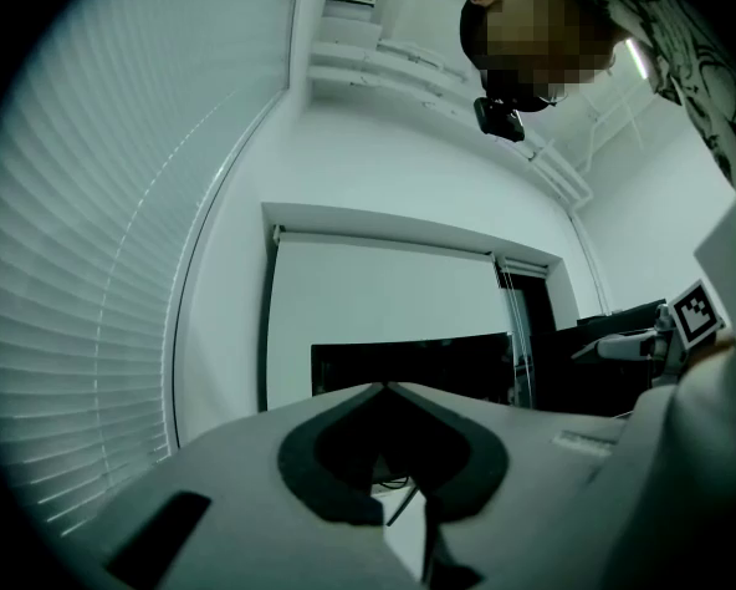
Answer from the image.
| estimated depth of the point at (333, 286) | 30.9 inches |
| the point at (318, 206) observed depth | 28.3 inches |
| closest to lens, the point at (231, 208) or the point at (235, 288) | the point at (231, 208) |
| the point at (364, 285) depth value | 32.3 inches |
